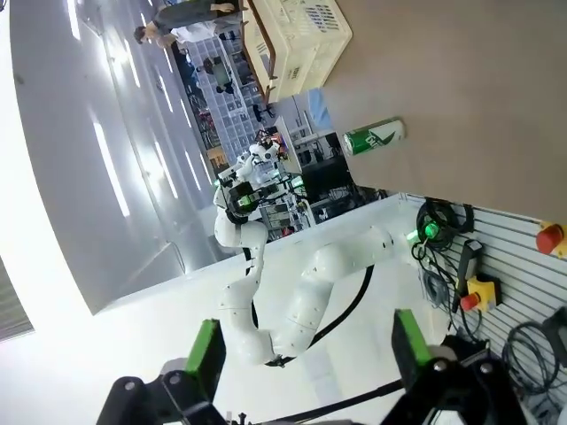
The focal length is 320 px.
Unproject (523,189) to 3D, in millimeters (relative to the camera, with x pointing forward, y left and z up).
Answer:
(369, -364, 47)

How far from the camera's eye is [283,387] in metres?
1.226

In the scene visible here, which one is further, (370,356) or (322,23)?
(370,356)

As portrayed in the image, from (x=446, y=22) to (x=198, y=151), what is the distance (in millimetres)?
4928

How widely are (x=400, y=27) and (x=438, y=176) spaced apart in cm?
30.8

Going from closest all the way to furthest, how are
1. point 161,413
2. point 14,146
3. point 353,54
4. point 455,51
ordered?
1. point 161,413
2. point 455,51
3. point 353,54
4. point 14,146

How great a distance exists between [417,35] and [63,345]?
6.288 ft

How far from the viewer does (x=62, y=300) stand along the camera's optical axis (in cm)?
171.9

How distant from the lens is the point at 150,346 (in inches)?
51.73

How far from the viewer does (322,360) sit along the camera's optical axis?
1224mm

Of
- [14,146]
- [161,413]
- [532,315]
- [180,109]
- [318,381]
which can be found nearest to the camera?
[161,413]

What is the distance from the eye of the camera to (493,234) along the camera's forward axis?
611mm

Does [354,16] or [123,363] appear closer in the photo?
[354,16]

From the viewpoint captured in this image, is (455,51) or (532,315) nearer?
(455,51)

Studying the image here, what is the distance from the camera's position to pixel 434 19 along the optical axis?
0.387 m

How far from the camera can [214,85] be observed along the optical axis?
4.881 metres

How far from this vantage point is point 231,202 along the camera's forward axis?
942 mm

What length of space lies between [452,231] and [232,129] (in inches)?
181.58

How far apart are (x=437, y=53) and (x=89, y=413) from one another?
7.078ft

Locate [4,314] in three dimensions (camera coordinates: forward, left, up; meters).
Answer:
(1.811, 2.124, -0.732)

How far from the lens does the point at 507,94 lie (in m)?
0.326

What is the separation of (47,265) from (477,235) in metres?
2.216

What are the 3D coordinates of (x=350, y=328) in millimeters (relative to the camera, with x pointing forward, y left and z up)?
(1216, -305, -424)
